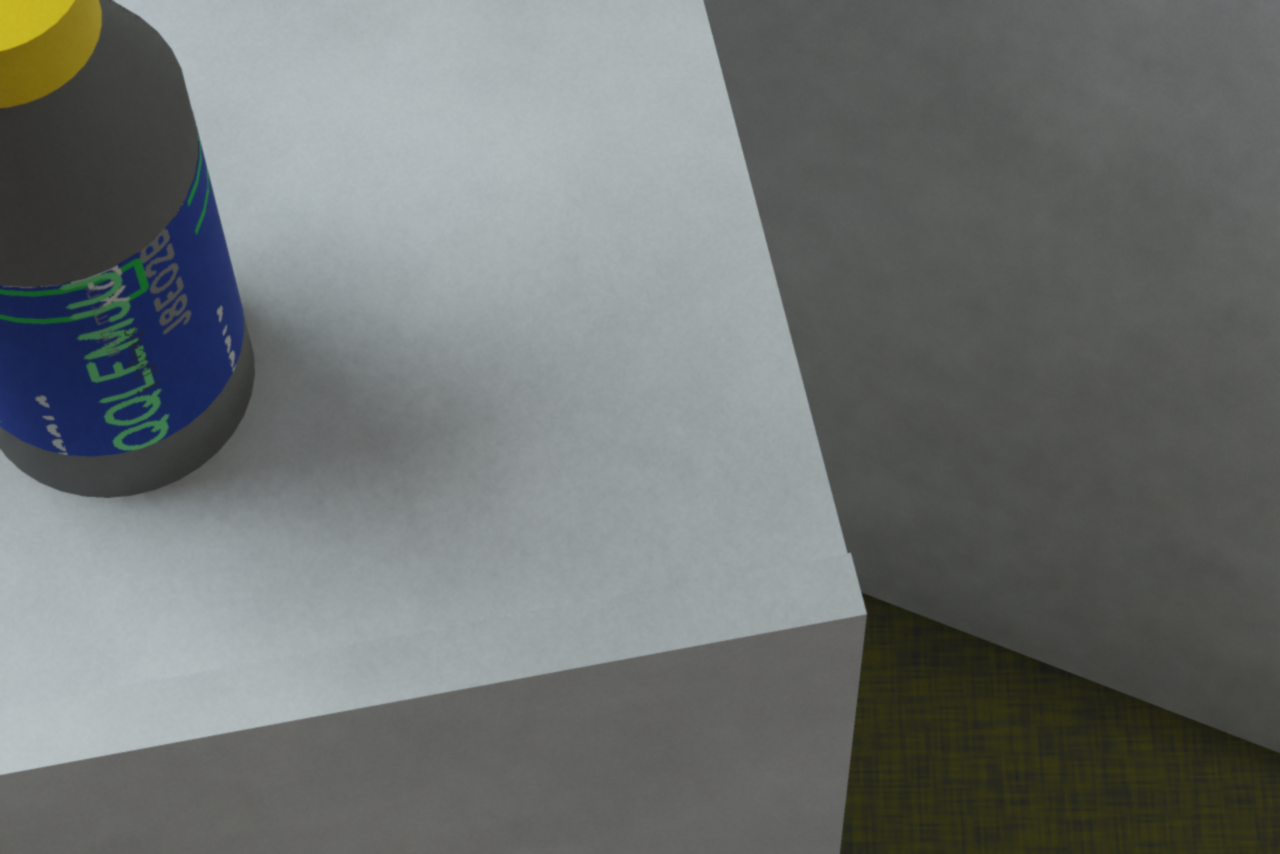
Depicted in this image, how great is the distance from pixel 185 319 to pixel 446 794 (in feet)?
0.345

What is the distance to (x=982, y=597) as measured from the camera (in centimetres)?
113.6

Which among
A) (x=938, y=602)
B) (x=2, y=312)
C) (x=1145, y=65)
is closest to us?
(x=2, y=312)

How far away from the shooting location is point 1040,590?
1111 mm

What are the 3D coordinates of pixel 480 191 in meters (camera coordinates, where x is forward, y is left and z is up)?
(0.545, 0.030, 0.044)

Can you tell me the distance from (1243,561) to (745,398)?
0.547 meters

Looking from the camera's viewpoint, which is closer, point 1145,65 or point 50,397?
point 50,397

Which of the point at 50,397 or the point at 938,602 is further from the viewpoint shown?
the point at 938,602

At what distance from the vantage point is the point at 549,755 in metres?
0.524

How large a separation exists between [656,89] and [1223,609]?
565 millimetres

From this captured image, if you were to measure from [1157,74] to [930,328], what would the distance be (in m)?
0.181

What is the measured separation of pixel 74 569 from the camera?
1.663 feet

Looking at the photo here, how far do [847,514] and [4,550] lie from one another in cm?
64.6

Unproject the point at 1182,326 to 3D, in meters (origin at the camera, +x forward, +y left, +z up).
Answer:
(0.927, -0.171, 0.032)

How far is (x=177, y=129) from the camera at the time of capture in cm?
45.3

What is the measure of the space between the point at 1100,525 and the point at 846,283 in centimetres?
14.1

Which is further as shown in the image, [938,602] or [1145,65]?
[938,602]

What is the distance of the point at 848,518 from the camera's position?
1.129 m

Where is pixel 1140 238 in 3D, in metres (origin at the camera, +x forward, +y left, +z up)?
(0.897, -0.153, 0.058)

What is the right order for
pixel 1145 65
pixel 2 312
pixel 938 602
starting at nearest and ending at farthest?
1. pixel 2 312
2. pixel 1145 65
3. pixel 938 602

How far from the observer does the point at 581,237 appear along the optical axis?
1.769 feet

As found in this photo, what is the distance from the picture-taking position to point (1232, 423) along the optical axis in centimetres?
96.1

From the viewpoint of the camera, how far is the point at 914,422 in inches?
41.22
